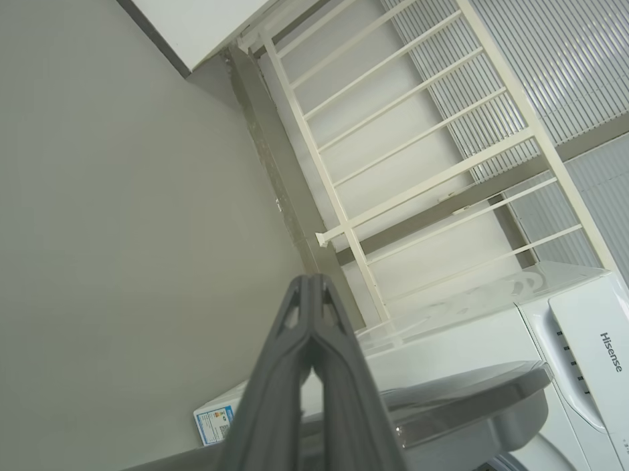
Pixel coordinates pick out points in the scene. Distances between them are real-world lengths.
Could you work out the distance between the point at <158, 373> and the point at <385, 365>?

18.4 inches

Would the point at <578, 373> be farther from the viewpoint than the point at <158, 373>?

nope

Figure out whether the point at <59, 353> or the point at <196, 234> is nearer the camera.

the point at <59, 353>

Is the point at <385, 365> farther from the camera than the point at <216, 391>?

nope

